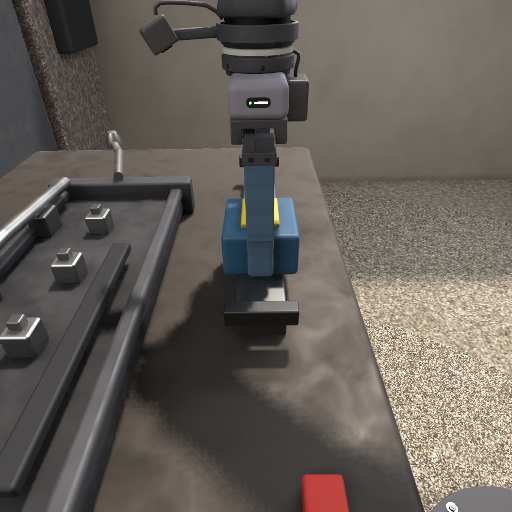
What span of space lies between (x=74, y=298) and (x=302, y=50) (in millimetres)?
2179

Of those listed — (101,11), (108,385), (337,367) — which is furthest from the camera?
(101,11)

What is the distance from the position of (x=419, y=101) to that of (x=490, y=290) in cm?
125.6

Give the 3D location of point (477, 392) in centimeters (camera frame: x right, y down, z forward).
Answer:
(71.6, 44.1, 125.2)

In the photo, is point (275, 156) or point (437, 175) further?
point (437, 175)

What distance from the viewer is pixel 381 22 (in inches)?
82.12

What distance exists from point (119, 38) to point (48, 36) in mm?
564

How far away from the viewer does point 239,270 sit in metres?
0.411

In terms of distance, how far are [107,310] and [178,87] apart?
2186mm

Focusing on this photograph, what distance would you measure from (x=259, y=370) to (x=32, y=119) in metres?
1.664

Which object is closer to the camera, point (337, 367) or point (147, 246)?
point (337, 367)

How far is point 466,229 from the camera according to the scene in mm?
2081

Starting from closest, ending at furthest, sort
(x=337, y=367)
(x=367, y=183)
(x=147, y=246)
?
(x=337, y=367) < (x=147, y=246) < (x=367, y=183)

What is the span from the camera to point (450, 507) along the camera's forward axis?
3.047ft

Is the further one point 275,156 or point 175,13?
point 175,13

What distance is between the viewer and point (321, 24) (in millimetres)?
2091

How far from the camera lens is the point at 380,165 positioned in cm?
254.7

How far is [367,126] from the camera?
2402mm

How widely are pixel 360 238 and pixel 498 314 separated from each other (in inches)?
28.16

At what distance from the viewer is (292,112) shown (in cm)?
35.2

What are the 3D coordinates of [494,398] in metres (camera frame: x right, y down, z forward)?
(0.760, 0.454, 1.233)

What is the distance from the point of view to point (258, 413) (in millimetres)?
317

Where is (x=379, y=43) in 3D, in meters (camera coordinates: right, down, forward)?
(0.684, -1.176, 2.143)
